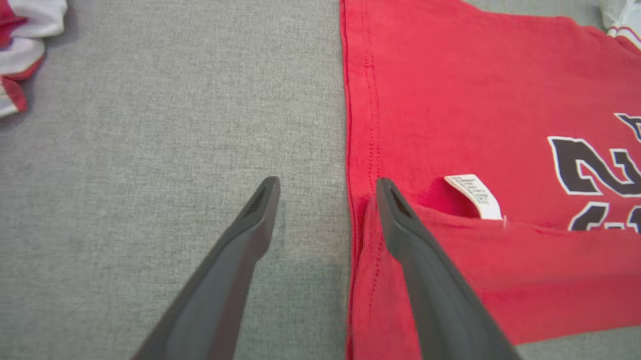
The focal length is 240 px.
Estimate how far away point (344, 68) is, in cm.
16.1
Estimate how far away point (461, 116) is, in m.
0.160
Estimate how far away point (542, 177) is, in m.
0.152
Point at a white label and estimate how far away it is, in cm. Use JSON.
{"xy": [473, 196], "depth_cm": 13.7}
